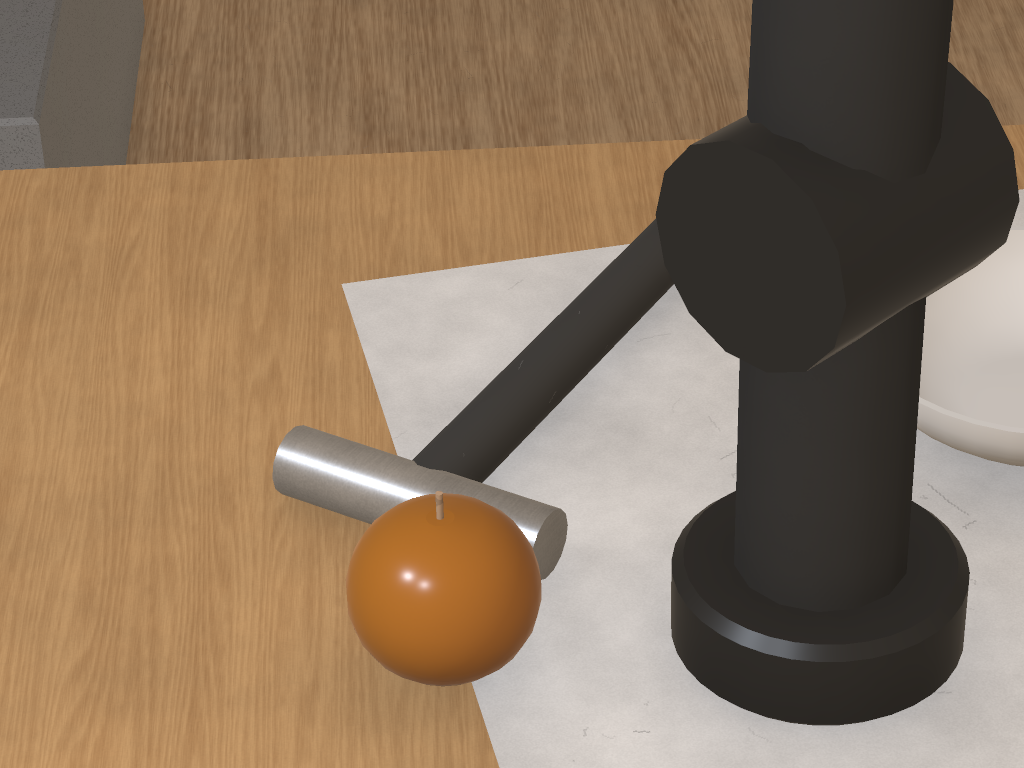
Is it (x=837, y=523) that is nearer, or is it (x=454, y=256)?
(x=837, y=523)

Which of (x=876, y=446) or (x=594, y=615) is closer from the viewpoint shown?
(x=876, y=446)

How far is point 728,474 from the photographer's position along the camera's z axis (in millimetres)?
1045

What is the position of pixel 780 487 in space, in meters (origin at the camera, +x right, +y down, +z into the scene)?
(0.087, 0.034, 0.899)

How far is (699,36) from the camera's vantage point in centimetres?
273.4

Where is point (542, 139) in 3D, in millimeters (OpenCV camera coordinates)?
(28, -226, 2571)

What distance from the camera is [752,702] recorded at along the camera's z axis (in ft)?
3.037

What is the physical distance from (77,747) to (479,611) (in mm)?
143

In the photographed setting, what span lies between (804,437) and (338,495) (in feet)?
0.672

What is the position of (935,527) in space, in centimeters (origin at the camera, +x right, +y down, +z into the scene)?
(14.6, 5.0, 95.8)

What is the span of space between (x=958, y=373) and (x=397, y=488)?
0.777 feet

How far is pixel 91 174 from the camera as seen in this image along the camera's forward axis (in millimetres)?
1243

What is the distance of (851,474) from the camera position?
89.1cm

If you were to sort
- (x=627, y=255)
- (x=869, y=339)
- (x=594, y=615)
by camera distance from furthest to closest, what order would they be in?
(x=627, y=255), (x=594, y=615), (x=869, y=339)

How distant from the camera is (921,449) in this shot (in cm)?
105.5

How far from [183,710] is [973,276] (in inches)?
14.80

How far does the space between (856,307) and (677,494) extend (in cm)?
22.2

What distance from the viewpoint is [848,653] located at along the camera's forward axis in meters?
0.907

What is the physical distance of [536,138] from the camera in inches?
101.31

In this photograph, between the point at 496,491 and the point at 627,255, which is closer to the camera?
the point at 496,491

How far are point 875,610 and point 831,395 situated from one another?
8.9 cm

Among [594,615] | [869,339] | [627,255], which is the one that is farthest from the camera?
[627,255]

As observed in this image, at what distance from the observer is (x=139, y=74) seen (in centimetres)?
269.6
